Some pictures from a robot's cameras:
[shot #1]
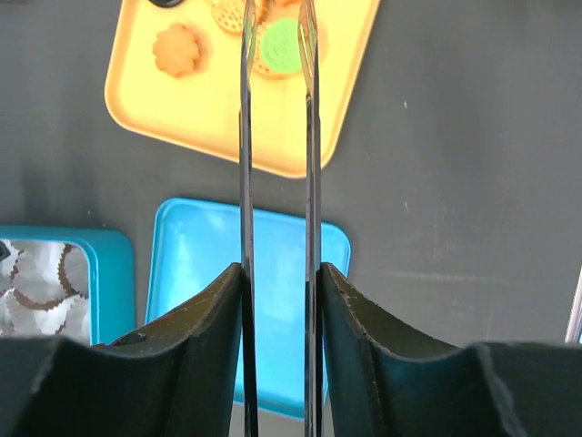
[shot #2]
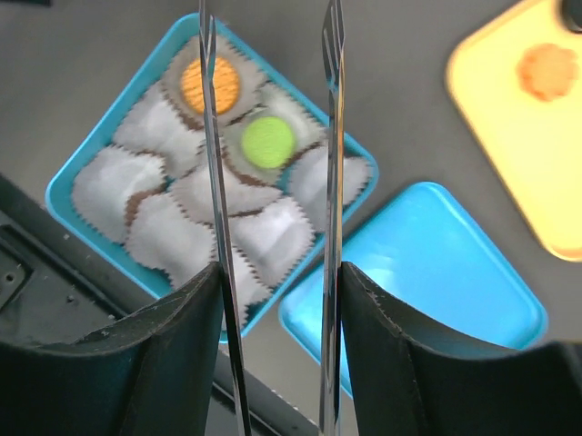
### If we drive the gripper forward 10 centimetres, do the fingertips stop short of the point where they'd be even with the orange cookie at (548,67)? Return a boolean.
True

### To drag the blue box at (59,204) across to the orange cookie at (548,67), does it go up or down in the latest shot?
Up

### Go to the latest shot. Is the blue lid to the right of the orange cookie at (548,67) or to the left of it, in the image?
Left

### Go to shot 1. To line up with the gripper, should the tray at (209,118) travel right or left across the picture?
Right

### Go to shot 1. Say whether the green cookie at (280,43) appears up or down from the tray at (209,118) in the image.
Up

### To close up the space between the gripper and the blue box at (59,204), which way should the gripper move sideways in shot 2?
Left

